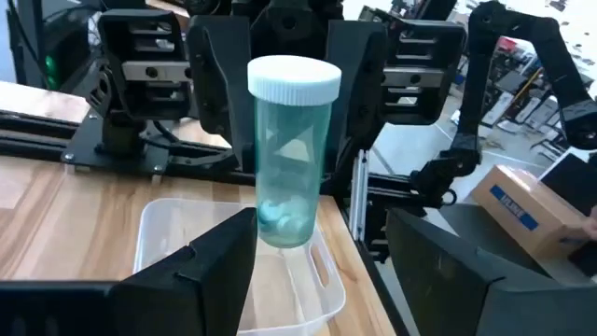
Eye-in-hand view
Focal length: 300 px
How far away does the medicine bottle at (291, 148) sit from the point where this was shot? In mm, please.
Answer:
96 mm or so.
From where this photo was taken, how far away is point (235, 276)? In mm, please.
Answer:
Roughly 78 mm from the viewpoint.
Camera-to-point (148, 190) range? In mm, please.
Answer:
Roughly 414 mm from the viewpoint.
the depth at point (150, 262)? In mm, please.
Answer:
Close to 330 mm.
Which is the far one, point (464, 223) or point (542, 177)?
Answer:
Point (542, 177), I'd say.
